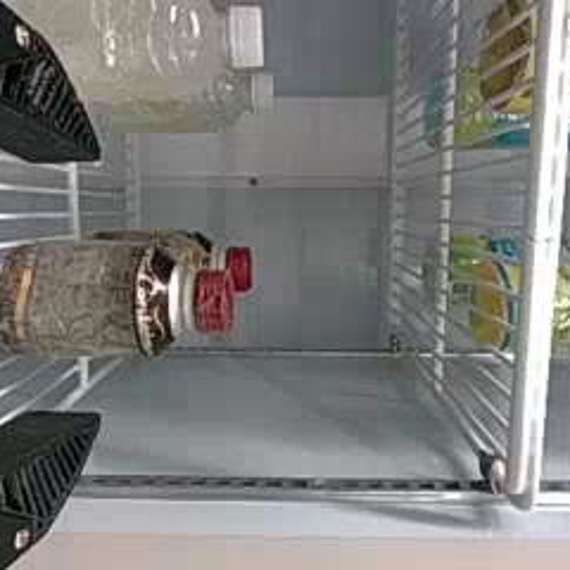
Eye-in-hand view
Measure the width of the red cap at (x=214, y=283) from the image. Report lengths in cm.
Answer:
2.2 cm.
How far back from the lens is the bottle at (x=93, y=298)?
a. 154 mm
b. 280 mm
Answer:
b
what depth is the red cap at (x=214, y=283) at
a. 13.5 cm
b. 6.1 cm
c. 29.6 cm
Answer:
c
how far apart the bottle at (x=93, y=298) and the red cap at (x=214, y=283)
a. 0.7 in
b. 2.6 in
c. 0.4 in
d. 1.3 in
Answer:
b
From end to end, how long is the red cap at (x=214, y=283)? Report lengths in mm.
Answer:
36 mm.
